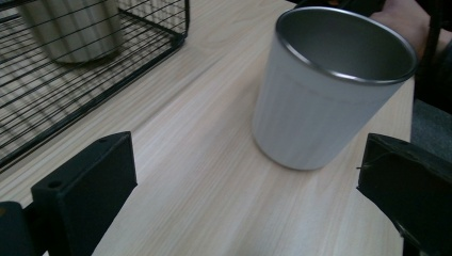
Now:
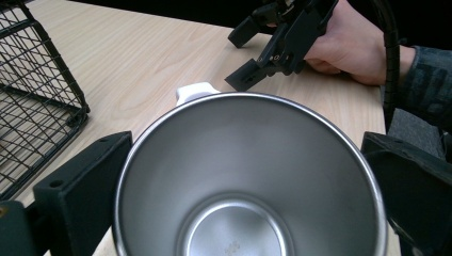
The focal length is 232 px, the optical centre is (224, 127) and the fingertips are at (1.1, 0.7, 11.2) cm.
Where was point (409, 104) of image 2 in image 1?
[438, 79]
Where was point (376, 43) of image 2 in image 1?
[423, 23]
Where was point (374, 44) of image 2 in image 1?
[421, 24]
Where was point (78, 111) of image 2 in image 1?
[178, 35]
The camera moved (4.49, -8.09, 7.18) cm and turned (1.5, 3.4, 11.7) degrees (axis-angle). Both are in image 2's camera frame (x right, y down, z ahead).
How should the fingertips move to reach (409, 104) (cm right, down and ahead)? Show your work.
In image 1: (438, 79)
Lens distortion: small
Corrected for the turn = (438, 79) rotated by (-1.5, -3.4, -11.7) degrees = (400, 49)
Parallax in y = 49 - 104 = -55 px
Pixels from centre = 49 - 127 = -78 px
Depth = (focal length · move down - pixels from centre · move ahead) / parallax = (232 · (-8.09) - (-78) · 7.18) / (-55) = (-1876.88 - (-560.04)) / (-55) = -1316.84 / (-55) = 23.9 cm
Right of the camera ≈ 19.3 cm
Down from the camera ≈ -2.5 cm
From the fingertips = (right, down, depth) - fingertips = (19.3, -2.5, 23.9) - (1.1, 0.7, 11.2) = (18.2, -3.2, 12.7) cm
Between the fingers? no
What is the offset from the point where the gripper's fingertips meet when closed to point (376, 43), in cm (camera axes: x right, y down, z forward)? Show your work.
In image 1: (423, 23)
Lens distortion: small
Corrected for the turn = (423, 23) rotated by (-1.5, -3.4, -11.7) degrees = (375, 0)
Parallax in y = 0 - 43 = -43 px
Pixels from centre = 0 - 127 = -127 px
Depth = (focal length · move down - pixels from centre · move ahead) / parallax = (232 · (-8.09) - (-127) · 7.18) / (-43) = (-1876.88 - (-911.86)) / (-43) = -965.02 / (-43) = 22.4 cm
Right of the camera ≈ 14.8 cm
Down from the camera ≈ -8.3 cm
From the fingertips = (right, down, depth) - fingertips = (14.8, -8.3, 22.4) - (1.1, 0.7, 11.2) = (13.7, -9.0, 11.2) cm
Between the fingers? no
